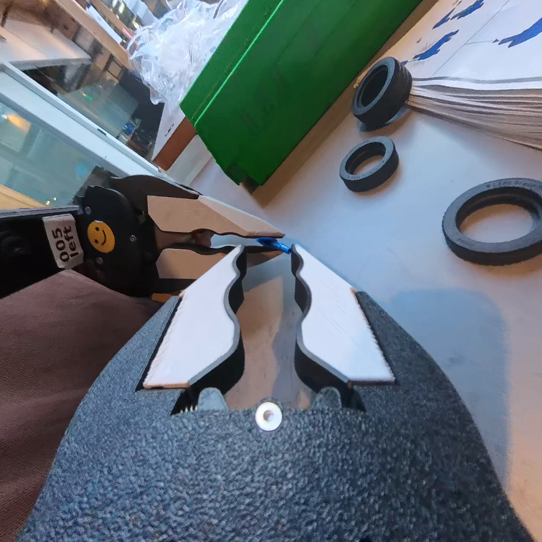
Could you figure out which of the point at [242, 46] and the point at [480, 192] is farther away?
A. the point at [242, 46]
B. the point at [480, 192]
A.

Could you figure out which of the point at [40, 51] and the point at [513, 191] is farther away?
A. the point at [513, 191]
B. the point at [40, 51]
B.

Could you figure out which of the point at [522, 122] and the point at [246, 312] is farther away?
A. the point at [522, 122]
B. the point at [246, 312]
B.

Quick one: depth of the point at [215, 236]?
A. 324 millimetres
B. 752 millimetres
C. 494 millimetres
A.

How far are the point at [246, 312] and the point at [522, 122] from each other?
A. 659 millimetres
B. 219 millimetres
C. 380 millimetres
B.

